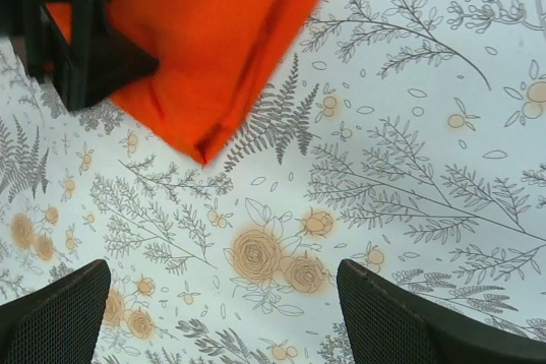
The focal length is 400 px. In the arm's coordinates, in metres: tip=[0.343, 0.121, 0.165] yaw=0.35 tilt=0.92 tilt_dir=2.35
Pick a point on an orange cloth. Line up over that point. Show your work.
Orange cloth: at (220, 26)
Where the gripper would land: (329, 231)
Error right in the image ≈ -0.070 m
Error up in the image ≈ 0.144 m
Image right, in the arm's axes = (cos(yaw), sin(yaw)) = (cos(0.35), sin(0.35)) = (0.939, 0.343)
Image up, in the arm's axes = (-sin(yaw), cos(yaw)) = (-0.343, 0.939)
Move = error right * image right + error up * image up = -0.070 * (0.939, 0.343) + 0.144 * (-0.343, 0.939) = (-0.115, 0.111) m
New position = tip + move = (0.343, 0.121) + (-0.115, 0.111) = (0.228, 0.232) m
Length of the move = sqrt((-0.115)^2 + 0.111^2) = 0.160 m
Already lined up (within 0.02 m)? 0.160 >= 0.02, so no
